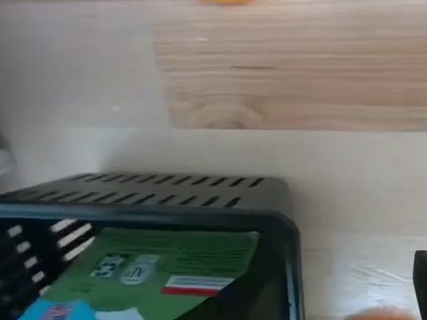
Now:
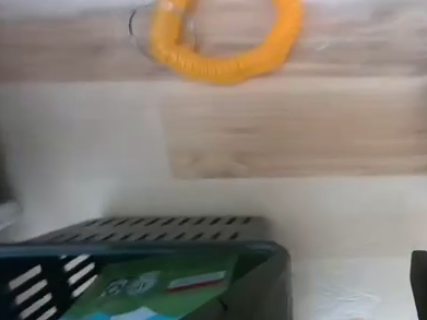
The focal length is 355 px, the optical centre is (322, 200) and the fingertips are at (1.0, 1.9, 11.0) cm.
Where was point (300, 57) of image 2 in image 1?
out of view
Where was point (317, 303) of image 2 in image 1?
[343, 283]
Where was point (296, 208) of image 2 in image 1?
[323, 169]
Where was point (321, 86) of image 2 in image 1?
[359, 4]
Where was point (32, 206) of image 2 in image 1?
[24, 155]
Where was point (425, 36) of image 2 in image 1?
out of view
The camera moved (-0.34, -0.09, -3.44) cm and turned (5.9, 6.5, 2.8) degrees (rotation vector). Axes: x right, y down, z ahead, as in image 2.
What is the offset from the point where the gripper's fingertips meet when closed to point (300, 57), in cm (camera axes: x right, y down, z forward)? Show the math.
Same point in image 1: out of view, so can't triangulate
Depth ~ 14.5 cm
Right of the camera = (x - centre x) * depth / focal length = (300 - 322) * 14.5 / 355 = -0.9 cm
Down from the camera = (y - centre y) * depth / focal length = (57 - 200) * 14.5 / 355 = -5.8 cm
From the fingertips = (right, down, depth) - fingertips = (-0.9, -5.8, 14.5) - (1.0, 1.9, 11.0) = (-1.9, -7.7, 3.5) cm
Would the fingertips close on that exact spot? no
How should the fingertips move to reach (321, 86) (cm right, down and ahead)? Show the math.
Same point in image 1: (359, 4)
Lens distortion: small
Without the rotation = (359, 4) rotated by (-5.9, -6.5, -2.8) degrees = (310, 49)
Parallax in y = 49 - 86 = -37 px
Pixels from centre = 49 - 200 = -151 px
Depth = (focal length * move down - pixels from centre * move ahead) / parallax = (355 * (-0.09) - (-151) * (-3.44)) / (-37) = (-31.95 - 519.44) / (-37) = -551.39 / (-37) = 14.9 cm
Right of the camera = (x - centre x) * depth / focal length = (321 - 322) * 14.9 / 355 = 0.0 cm
Down from the camera = (y - centre y) * depth / focal length = (86 - 200) * 14.9 / 355 = -4.8 cm
From the fingertips = (right, down, depth) - fingertips = (0.0, -4.8, 14.9) - (1.0, 1.9, 11.0) = (-1.0, -6.7, 3.9) cm
Would the fingertips close on that exact spot? no
